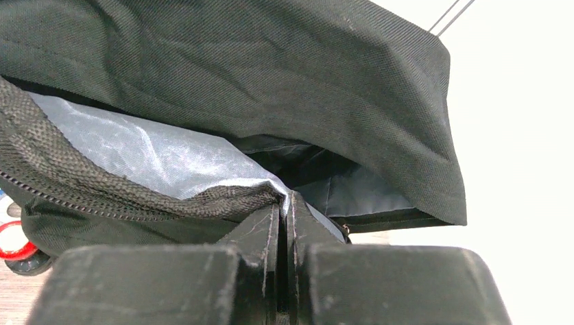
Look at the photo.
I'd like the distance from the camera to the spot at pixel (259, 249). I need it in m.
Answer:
From the lens, the spot at pixel (259, 249) is about 0.076 m away.
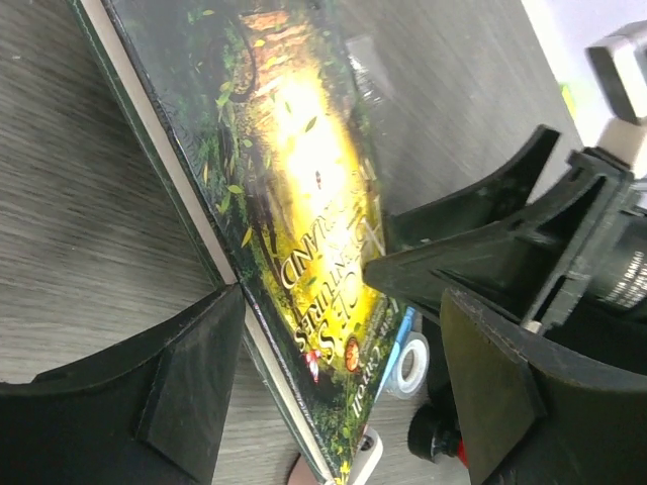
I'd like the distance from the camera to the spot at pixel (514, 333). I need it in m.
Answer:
From the lens, the spot at pixel (514, 333) is about 0.096 m away.
